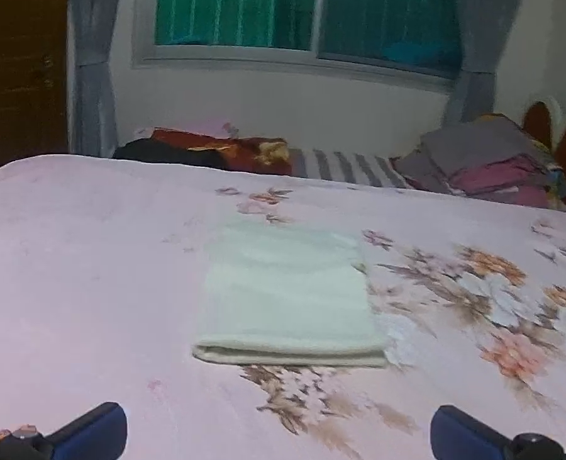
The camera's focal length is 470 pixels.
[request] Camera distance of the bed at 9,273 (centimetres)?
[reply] 49.1 centimetres
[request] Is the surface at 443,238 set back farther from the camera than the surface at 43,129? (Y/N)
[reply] N
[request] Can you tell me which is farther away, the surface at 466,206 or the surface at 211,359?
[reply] the surface at 466,206
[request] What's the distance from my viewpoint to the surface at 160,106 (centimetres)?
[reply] 219.7 centimetres
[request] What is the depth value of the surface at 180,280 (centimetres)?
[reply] 52.4 centimetres
